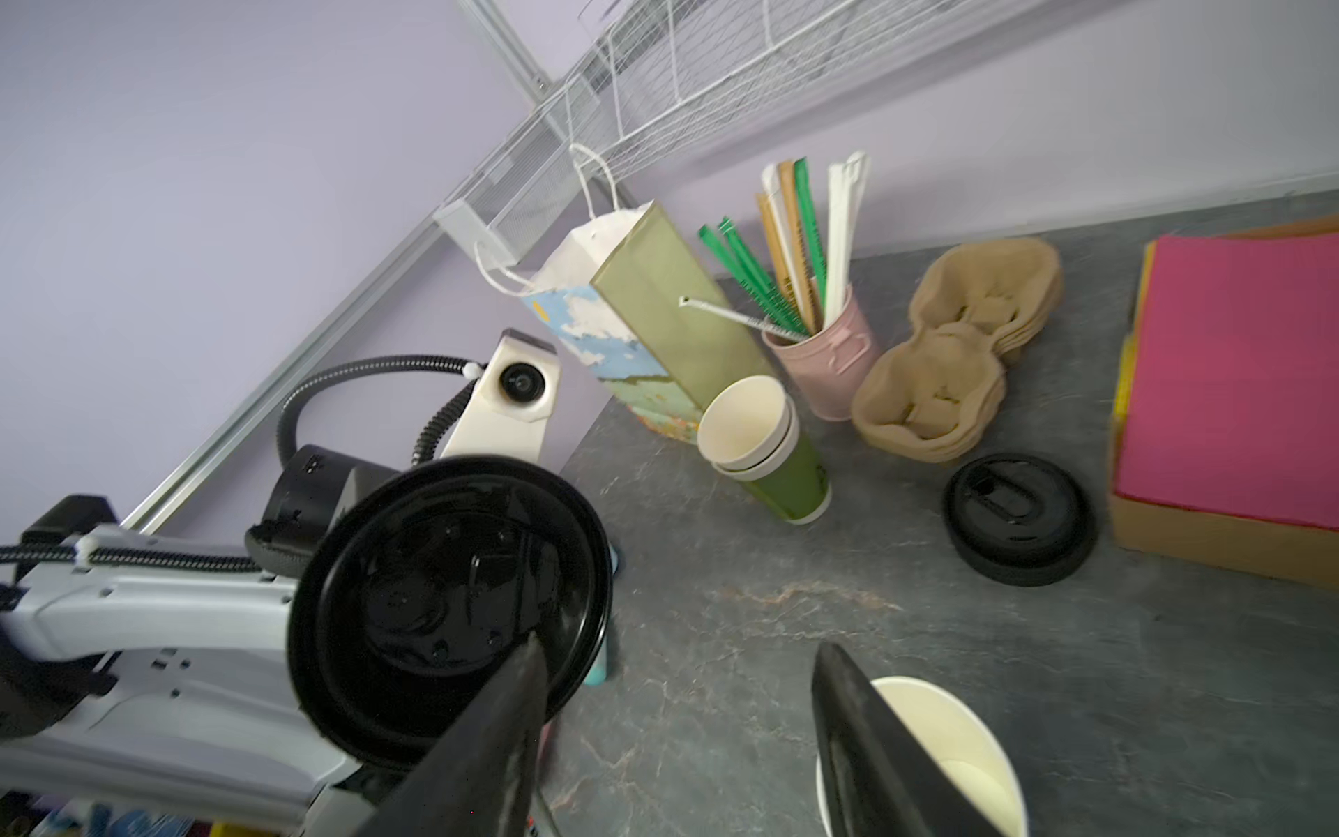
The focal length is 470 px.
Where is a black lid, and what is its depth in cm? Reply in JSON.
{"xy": [1020, 518], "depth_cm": 32.2}
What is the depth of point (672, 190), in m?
0.83
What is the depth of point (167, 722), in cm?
33.0
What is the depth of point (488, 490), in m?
0.15
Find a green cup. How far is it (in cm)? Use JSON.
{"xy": [750, 423], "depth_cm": 41.3}
